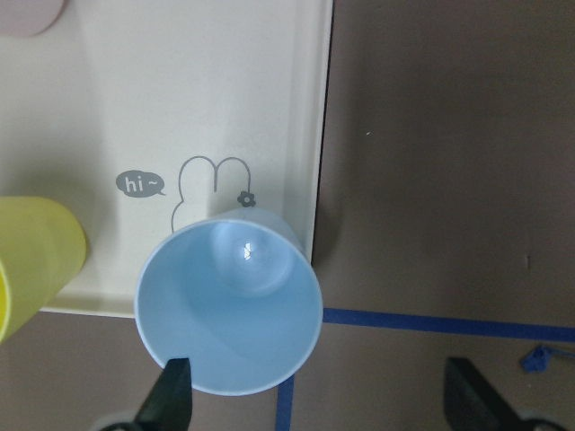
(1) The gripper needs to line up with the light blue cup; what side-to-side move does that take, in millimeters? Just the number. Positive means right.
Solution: -48
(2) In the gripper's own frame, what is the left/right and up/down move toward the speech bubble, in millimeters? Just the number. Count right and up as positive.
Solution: [-103, 67]
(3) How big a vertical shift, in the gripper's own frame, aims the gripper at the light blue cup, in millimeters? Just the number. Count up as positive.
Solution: 3
